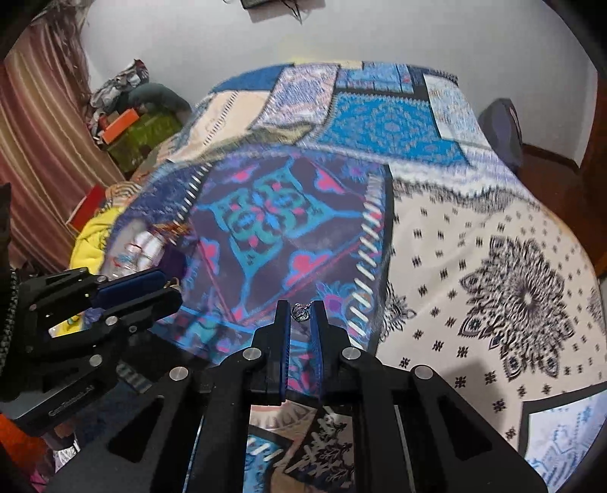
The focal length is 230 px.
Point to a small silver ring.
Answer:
(299, 312)

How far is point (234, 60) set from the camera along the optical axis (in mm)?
1040

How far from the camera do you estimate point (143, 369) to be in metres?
0.152

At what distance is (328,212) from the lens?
0.602ft

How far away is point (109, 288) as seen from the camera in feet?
0.379

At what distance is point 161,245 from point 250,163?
130 mm

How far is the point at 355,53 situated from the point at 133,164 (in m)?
1.609

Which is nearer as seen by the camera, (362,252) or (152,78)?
(362,252)

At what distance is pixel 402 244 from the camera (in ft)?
0.514

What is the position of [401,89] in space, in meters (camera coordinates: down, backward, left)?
(-0.380, -0.415, -0.249)

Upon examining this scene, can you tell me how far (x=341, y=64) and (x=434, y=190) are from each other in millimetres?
578

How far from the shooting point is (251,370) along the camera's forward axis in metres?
0.071

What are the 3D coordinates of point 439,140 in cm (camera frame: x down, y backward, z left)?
(-19.8, -33.1, -25.7)

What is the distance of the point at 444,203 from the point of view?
0.176 meters

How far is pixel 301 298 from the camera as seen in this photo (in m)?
0.168

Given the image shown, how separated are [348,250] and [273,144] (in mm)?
201

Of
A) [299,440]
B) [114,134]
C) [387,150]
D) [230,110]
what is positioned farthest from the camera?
[114,134]
